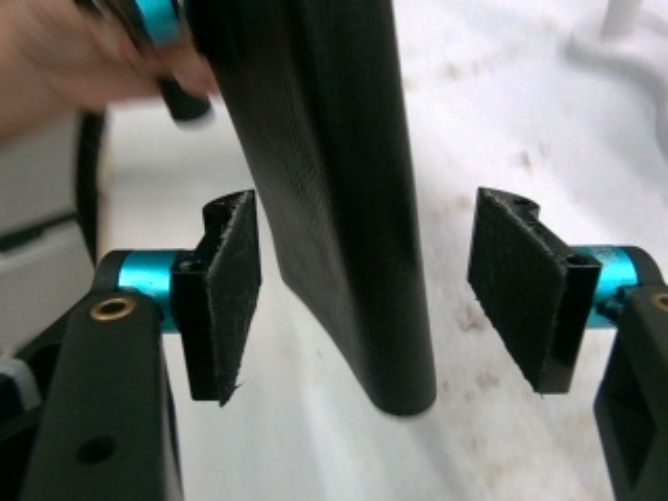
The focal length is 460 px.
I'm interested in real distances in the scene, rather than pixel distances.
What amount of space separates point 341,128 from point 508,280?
0.049m

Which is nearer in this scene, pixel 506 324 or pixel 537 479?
pixel 506 324

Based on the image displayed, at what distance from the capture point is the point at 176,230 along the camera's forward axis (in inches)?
11.68

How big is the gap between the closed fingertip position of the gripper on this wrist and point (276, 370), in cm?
11.6

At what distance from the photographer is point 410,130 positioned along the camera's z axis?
1.038 feet

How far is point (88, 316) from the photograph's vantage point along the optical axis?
0.227 feet

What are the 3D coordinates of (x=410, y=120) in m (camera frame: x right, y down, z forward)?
(0.054, -0.093, 0.324)

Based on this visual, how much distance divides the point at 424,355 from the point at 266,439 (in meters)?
0.089

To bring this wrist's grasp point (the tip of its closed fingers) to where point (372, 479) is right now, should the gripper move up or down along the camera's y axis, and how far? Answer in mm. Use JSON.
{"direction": "down", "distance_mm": 80}

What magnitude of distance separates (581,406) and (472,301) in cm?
6.1

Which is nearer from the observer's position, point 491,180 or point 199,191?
point 491,180

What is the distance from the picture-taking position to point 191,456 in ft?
0.629

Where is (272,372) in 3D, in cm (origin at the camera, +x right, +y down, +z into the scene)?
(-2.9, 5.7, 21.1)

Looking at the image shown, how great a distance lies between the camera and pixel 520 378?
18.5cm

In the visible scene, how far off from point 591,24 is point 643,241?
0.208 meters

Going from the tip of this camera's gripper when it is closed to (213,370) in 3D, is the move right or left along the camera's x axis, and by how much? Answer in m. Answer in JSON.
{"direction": "left", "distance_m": 0.029}

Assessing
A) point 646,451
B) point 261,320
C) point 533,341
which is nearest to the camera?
point 646,451

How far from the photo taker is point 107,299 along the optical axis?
73mm

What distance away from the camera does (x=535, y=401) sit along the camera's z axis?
0.178 metres

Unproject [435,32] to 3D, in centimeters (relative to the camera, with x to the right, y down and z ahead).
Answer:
(9.1, -19.7, 40.9)

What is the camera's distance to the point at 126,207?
326 mm

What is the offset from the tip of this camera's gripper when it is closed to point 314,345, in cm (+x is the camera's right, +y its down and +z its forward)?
(-1.7, 3.9, 10.3)

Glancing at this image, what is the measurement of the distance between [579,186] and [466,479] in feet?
0.551

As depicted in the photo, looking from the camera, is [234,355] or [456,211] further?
[456,211]

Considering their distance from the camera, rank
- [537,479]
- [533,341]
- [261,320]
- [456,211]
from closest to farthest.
[533,341] < [537,479] < [261,320] < [456,211]

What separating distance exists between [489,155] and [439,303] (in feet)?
0.377

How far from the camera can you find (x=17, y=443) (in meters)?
0.061
